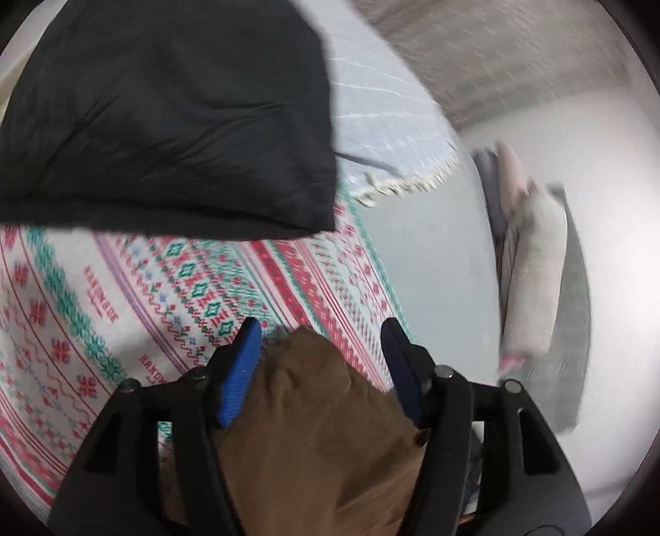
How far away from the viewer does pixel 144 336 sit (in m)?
0.125

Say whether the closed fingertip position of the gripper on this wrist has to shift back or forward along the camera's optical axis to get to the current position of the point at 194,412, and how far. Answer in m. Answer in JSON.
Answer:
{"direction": "back", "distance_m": 0.077}

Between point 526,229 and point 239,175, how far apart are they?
1440 millimetres

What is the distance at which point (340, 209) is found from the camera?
288 mm

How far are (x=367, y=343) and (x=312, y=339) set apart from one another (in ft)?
0.322

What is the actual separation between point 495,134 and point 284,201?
263.5 centimetres

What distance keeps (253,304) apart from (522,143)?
2591 mm

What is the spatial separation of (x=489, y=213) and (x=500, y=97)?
1401 mm

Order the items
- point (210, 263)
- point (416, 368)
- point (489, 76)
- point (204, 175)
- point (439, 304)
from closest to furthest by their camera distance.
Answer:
1. point (416, 368)
2. point (204, 175)
3. point (210, 263)
4. point (439, 304)
5. point (489, 76)

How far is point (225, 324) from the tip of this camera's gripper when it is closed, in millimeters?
81

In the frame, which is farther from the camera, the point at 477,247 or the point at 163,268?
the point at 477,247

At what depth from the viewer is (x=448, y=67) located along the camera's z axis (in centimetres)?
140.0

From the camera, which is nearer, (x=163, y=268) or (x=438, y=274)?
(x=163, y=268)

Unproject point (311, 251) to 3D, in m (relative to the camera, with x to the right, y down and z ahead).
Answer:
(-0.010, -0.009, 0.244)

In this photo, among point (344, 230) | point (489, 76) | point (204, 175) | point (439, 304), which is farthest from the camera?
point (489, 76)

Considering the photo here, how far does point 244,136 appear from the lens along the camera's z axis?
0.124m

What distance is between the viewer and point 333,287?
25.9 centimetres

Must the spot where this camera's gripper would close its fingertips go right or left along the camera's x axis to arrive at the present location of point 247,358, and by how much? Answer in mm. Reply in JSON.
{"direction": "left", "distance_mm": 30}

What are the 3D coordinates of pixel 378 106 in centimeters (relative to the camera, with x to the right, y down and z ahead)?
(11.0, -29.8, 42.0)

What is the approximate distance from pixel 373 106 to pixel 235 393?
0.483 meters

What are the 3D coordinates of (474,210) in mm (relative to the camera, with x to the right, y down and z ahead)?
(623, -206, 892)

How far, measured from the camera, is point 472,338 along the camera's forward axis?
621 millimetres

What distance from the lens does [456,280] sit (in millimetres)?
566

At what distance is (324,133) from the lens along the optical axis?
18.7 cm

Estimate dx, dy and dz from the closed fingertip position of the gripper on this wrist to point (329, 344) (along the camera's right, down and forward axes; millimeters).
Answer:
(7, 39, 86)

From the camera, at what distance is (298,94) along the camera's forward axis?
0.154m

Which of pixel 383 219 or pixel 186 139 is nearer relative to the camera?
pixel 186 139
